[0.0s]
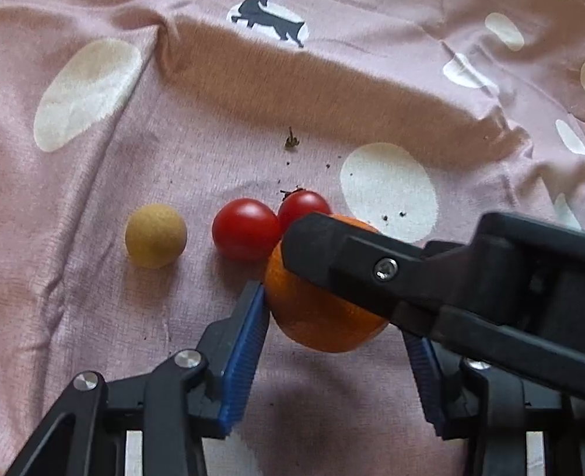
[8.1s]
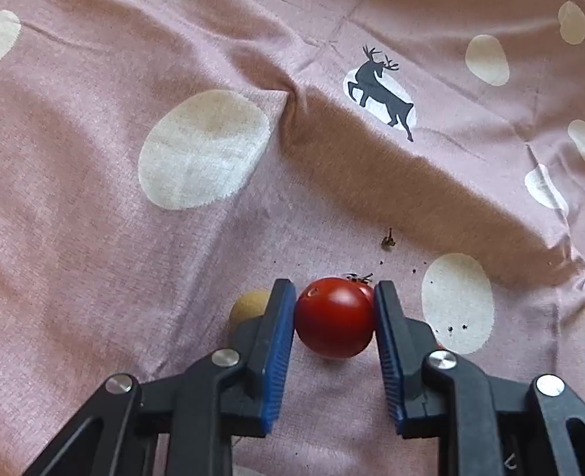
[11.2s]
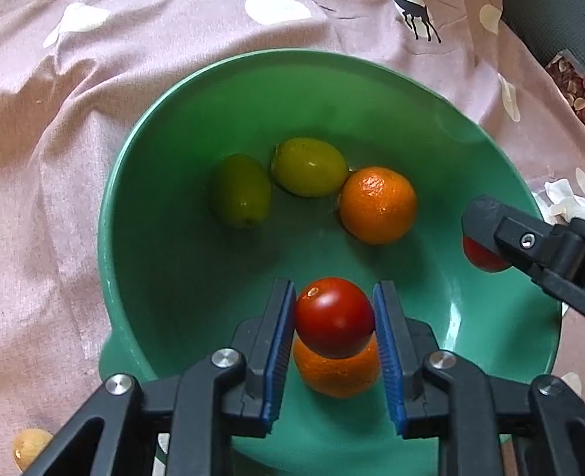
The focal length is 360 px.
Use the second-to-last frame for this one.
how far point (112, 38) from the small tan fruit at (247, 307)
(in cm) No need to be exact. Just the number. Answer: 18
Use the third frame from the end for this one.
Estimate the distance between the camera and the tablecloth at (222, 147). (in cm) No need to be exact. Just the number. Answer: 18
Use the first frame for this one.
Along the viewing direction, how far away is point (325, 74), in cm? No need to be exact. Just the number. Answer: 20
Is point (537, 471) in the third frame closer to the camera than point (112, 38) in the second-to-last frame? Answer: yes
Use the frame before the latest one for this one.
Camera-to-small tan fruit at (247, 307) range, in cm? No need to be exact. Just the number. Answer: 15
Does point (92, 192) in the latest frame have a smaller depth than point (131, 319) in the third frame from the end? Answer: no
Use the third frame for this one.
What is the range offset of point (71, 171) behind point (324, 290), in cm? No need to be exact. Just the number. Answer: 4
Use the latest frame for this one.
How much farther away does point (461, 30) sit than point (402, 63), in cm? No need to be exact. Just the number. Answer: 8
